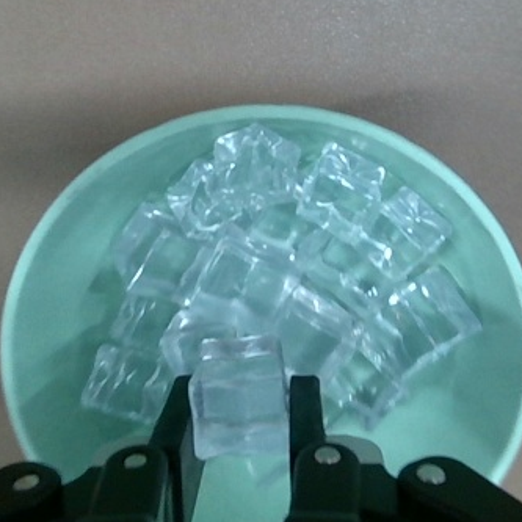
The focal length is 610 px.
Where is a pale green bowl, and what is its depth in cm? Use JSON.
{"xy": [467, 413], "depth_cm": 16.2}
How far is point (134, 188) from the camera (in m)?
0.161
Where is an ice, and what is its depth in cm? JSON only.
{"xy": [239, 381], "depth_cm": 14.3}
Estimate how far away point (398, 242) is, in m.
0.164
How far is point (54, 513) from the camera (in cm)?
10.7
